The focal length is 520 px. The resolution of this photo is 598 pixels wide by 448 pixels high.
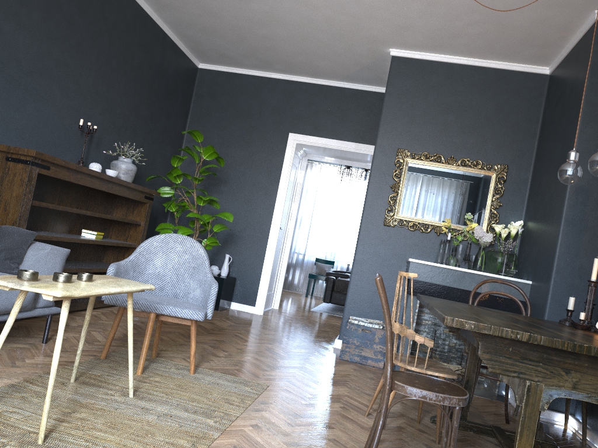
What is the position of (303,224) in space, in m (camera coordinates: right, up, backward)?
(0.11, 0.17, -10.96)

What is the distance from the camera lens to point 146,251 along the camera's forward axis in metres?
3.24

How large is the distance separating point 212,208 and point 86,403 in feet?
14.4

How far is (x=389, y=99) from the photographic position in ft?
16.9

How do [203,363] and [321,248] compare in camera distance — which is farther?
[321,248]

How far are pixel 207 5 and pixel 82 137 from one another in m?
1.74

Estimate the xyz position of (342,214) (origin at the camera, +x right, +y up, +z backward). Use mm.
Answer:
(909, 374, -10814)

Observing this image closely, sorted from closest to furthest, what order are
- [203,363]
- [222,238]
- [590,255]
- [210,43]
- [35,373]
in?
[35,373], [203,363], [590,255], [210,43], [222,238]

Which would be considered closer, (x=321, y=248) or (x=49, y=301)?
(x=49, y=301)

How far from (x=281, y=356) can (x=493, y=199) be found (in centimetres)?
248

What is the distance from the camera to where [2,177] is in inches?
136

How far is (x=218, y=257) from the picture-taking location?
650 cm

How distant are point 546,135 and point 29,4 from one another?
4.32 metres

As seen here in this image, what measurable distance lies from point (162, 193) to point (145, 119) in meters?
0.85

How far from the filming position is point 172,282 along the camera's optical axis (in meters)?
3.30

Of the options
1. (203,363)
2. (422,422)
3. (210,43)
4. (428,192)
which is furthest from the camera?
(210,43)

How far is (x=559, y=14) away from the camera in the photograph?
12.9ft

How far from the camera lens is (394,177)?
5.05 meters

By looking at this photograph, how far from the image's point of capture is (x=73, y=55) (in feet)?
14.1

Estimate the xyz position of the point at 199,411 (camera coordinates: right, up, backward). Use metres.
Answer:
(-0.48, -0.86, -2.48)

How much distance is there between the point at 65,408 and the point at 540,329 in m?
1.98

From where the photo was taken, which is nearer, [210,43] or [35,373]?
[35,373]

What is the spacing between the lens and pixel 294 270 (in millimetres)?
10915
